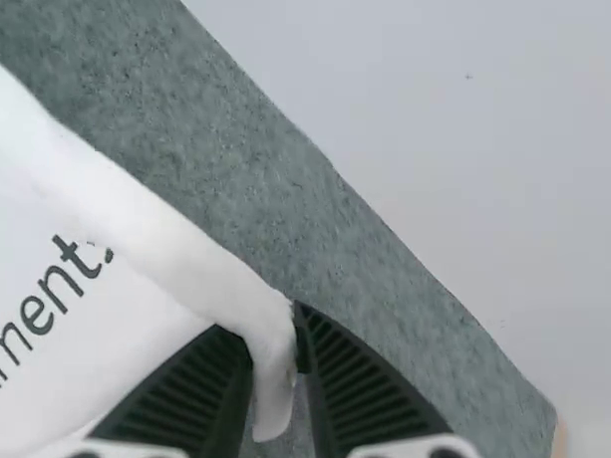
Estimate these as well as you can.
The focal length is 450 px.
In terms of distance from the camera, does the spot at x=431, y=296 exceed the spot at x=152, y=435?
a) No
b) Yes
b
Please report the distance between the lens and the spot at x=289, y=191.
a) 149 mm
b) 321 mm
b
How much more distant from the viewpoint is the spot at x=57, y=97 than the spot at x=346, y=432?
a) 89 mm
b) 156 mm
b
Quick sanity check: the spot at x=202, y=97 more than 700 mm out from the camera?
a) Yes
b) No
b
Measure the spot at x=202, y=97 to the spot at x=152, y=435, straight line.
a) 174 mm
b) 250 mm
b
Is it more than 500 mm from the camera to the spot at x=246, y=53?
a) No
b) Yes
a
